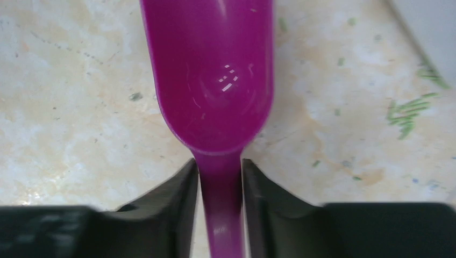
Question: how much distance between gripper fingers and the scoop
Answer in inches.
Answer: 2.6 inches.

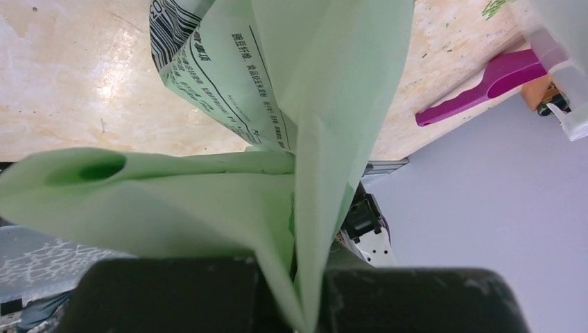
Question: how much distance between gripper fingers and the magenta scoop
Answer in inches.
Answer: 15.9 inches.

